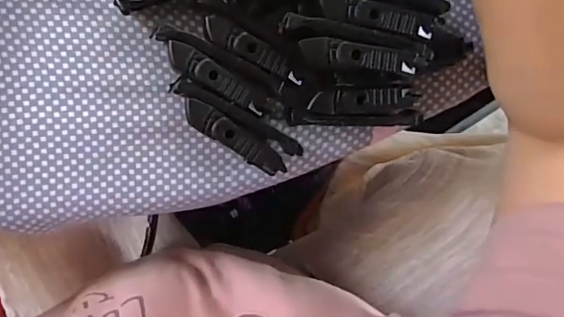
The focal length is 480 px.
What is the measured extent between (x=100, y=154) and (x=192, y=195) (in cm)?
5.8

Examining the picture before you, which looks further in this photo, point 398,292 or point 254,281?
point 398,292

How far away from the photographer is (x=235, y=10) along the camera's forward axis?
25.8cm

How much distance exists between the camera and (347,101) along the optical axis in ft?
0.878

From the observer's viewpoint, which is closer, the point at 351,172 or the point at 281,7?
the point at 281,7

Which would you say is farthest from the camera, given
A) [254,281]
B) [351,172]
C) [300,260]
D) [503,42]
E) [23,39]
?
[351,172]

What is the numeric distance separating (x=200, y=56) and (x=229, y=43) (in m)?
0.017

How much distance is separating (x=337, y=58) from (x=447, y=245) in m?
0.220

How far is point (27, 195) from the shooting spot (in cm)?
25.8

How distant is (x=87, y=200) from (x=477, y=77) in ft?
0.807

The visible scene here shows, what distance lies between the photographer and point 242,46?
252 mm

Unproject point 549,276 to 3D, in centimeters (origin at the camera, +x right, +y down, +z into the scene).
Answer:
(13.5, 6.0, 26.1)

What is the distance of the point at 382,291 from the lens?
0.434 m

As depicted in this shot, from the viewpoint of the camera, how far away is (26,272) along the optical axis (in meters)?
0.356

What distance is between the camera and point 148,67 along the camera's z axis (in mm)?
263

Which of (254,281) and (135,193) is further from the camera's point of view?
(254,281)

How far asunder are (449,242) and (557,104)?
6.11 inches

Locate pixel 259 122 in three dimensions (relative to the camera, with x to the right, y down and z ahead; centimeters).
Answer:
(-1.3, -2.0, 26.5)

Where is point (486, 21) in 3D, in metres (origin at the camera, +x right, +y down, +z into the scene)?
(0.114, -0.077, 0.274)

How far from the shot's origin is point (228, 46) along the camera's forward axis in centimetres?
25.1

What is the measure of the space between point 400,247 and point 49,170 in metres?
0.291

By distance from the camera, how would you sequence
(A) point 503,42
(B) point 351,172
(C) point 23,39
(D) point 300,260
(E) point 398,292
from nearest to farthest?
(C) point 23,39 < (A) point 503,42 < (E) point 398,292 < (D) point 300,260 < (B) point 351,172

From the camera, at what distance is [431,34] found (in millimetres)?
254
